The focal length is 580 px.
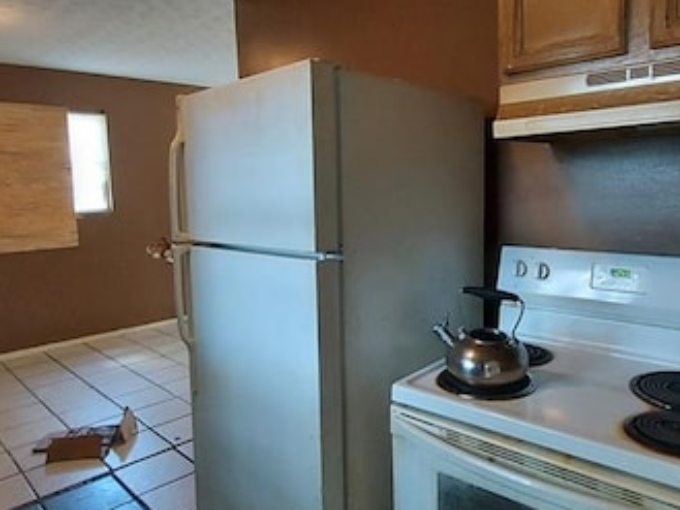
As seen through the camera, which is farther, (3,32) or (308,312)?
(3,32)

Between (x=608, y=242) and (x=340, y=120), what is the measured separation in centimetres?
87

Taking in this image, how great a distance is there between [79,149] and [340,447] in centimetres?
427

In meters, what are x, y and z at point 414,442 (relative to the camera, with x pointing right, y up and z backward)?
(0.17, -0.42, -1.30)

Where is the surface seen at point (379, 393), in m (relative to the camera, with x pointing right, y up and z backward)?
(0.11, -0.38, -1.60)

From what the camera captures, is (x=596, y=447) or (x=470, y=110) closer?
(x=596, y=447)

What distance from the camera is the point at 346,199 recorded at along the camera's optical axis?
1465 mm

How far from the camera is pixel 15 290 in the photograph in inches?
184

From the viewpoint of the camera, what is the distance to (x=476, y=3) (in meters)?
1.91

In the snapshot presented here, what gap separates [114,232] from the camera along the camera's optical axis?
16.9ft

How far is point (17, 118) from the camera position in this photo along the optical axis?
453cm

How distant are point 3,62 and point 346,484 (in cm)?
427

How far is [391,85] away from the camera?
1.57 m

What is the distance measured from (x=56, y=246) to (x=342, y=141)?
4.05 m

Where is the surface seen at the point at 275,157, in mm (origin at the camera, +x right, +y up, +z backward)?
(-157, 246, -1496)

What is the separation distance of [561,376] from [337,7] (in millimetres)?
1787

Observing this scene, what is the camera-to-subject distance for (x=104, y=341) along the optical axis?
503 cm

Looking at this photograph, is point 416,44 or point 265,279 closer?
point 265,279

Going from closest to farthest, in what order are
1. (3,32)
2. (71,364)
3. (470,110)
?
(470,110) < (3,32) < (71,364)

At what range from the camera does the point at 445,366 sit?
4.79 feet

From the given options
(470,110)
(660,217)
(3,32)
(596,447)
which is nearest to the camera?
(596,447)

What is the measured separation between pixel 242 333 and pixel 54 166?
3.72 meters

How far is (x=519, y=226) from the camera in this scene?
1.88 meters
